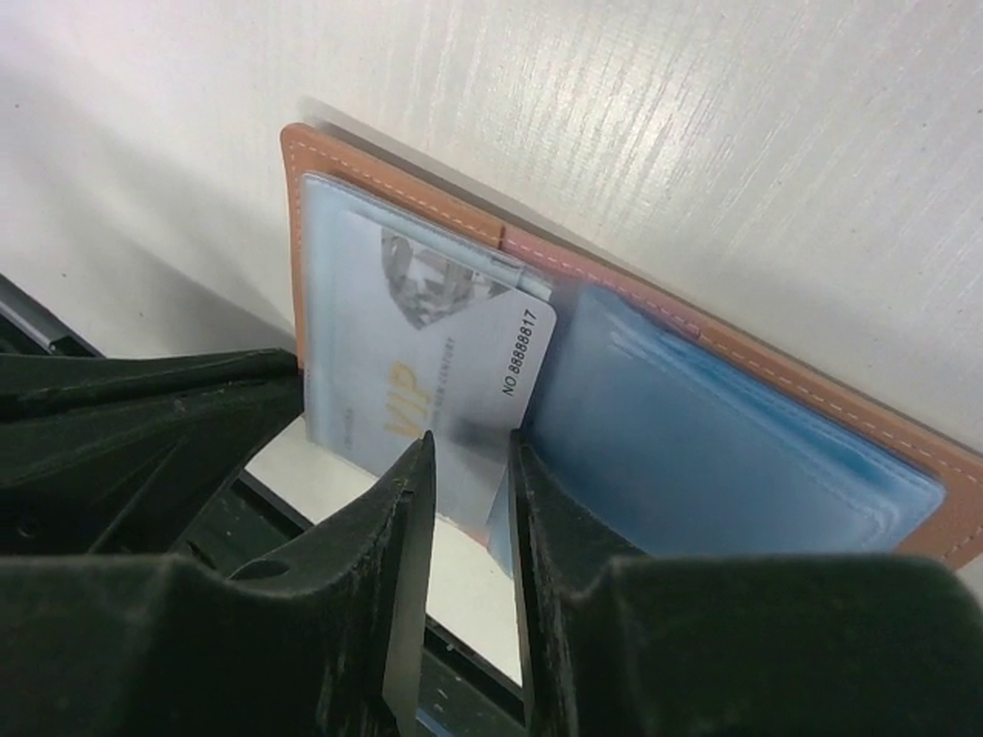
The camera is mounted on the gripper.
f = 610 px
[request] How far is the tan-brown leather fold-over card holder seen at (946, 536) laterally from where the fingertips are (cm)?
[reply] right: 8.3 cm
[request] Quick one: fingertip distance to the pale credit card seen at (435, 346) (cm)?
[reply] 2.8 cm
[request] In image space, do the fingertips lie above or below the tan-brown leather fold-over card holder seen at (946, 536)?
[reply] above
